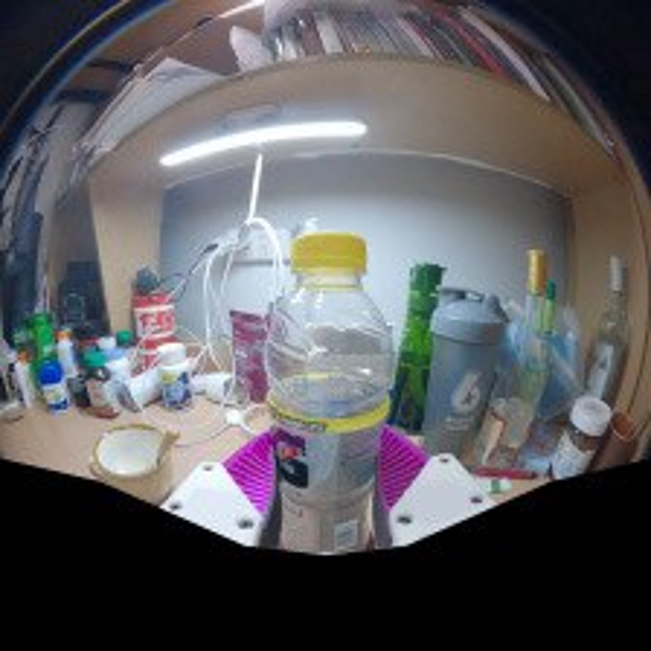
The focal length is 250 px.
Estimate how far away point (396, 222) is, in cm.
51.6
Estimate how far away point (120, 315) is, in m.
0.438
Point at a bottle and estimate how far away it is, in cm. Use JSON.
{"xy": [329, 393], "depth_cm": 9.1}
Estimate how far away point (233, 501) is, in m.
0.069
